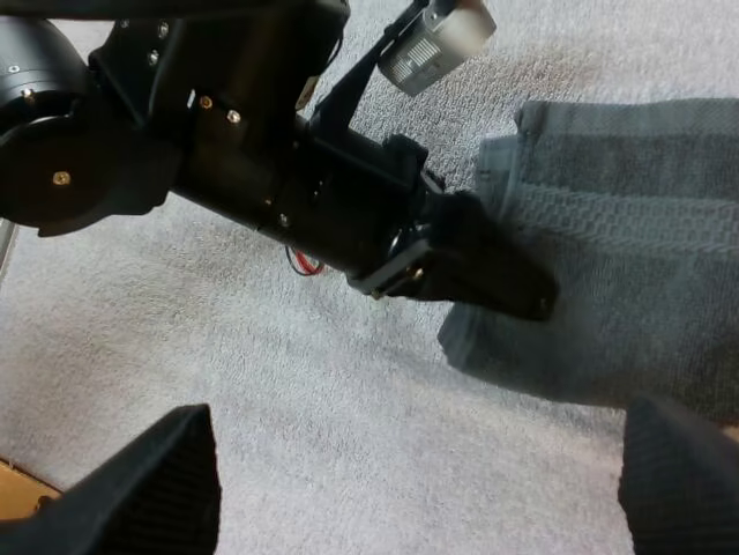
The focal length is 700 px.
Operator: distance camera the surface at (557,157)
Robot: It's roughly 40.1 centimetres from the lens.
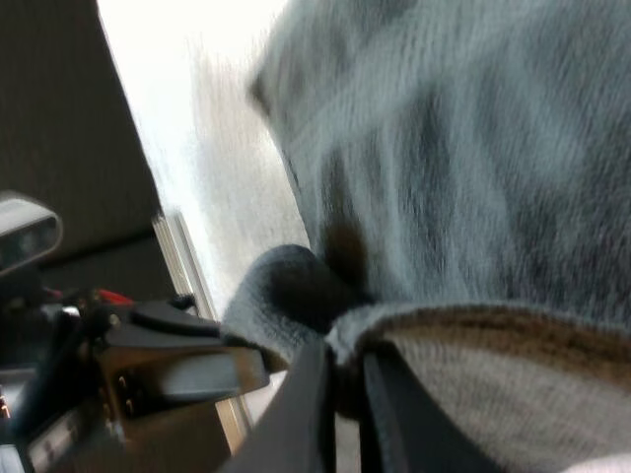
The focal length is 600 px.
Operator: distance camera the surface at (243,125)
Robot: It's roughly 41.0 centimetres from the lens.
